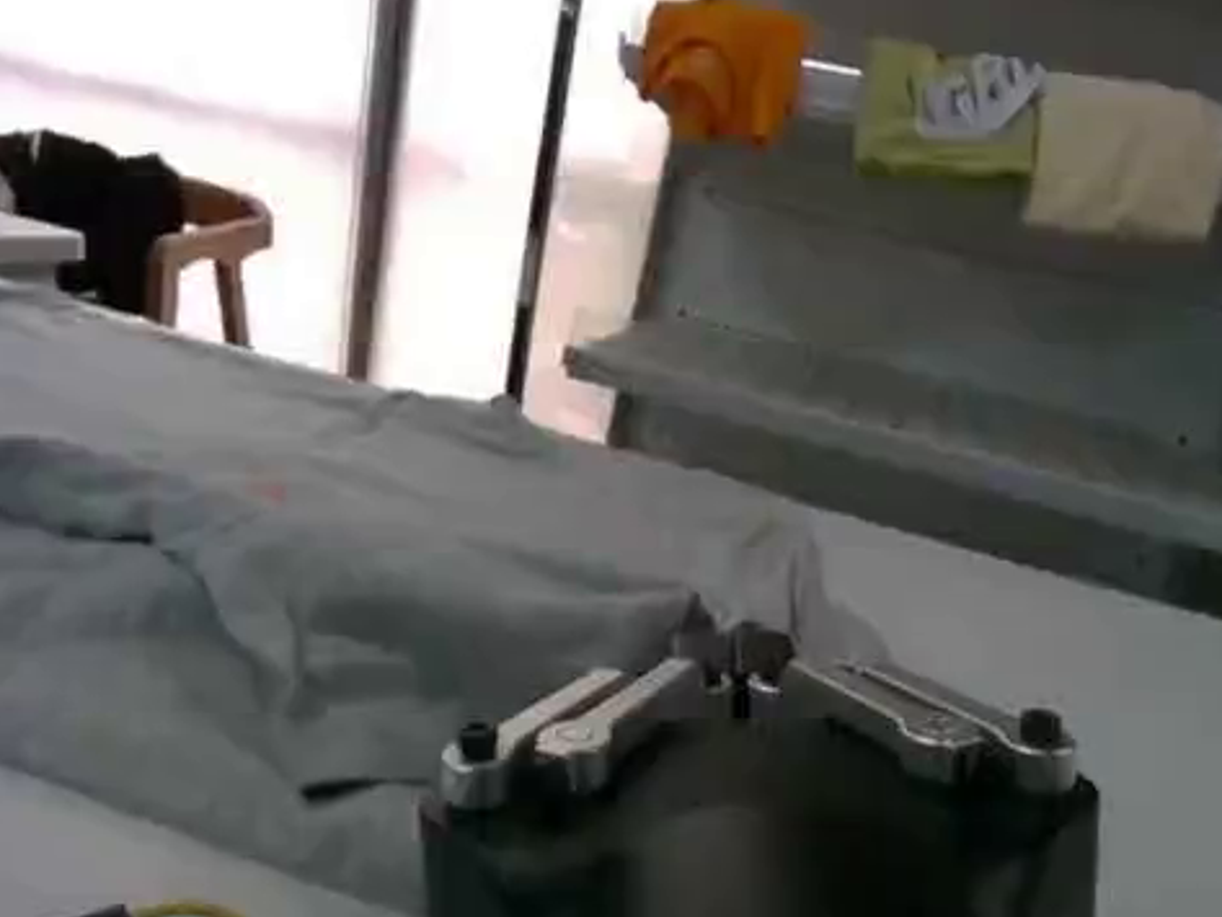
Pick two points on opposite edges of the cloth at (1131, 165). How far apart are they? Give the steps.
True span ≈ 15.4 cm
Endpoints: (1121, 233), (1144, 83)
Span in pixels = √((1144 - 1121)² + (233 - 83)²) = 152 px
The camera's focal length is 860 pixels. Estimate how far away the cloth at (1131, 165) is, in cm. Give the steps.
Distance = focal length · true span / span in pixels = 860 · 15.4 / 152 = 87.1 cm
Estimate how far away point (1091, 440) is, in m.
1.176
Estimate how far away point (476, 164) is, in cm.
168.6
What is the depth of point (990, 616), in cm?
40.8
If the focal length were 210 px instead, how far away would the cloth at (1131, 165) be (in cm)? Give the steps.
Distance = focal length · true span / span in pixels = 210 · 15.4 / 152 = 21.3 cm
